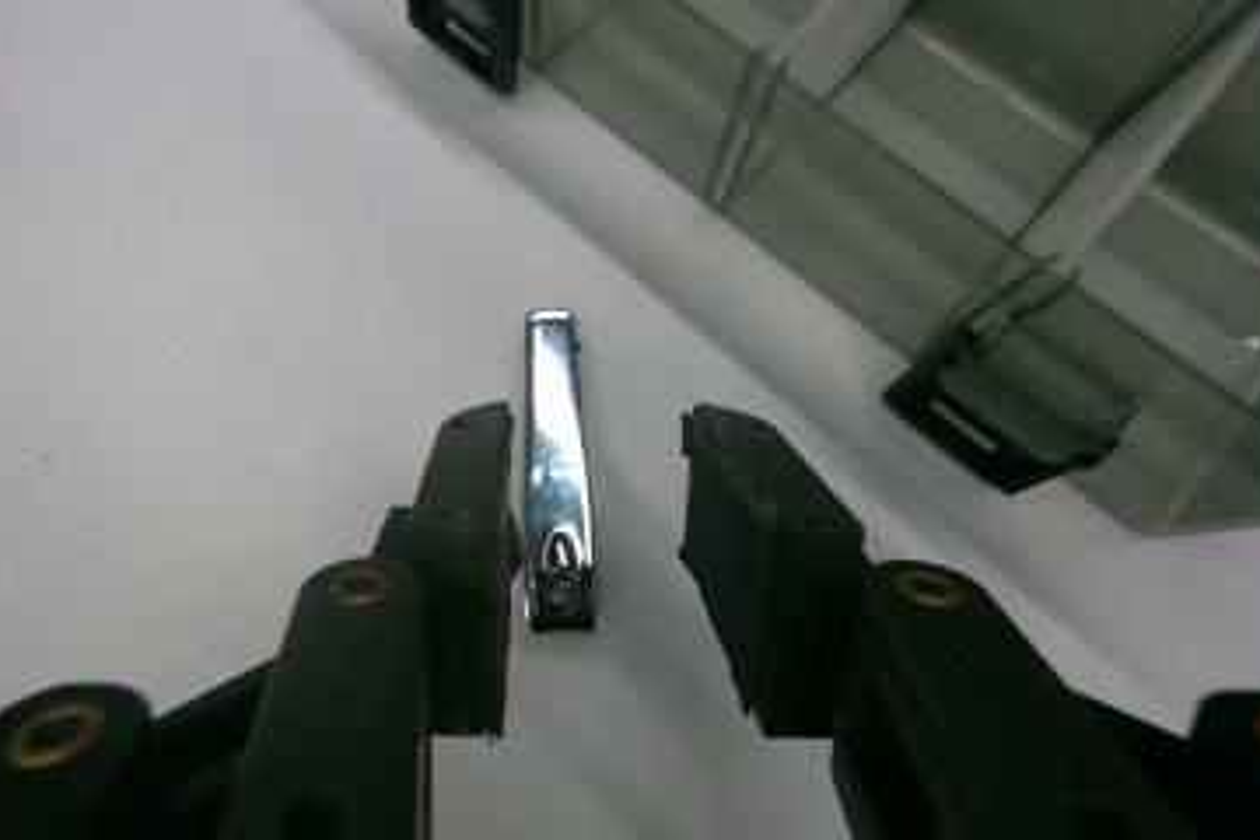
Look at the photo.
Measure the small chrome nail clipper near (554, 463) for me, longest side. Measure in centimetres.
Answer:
5.6
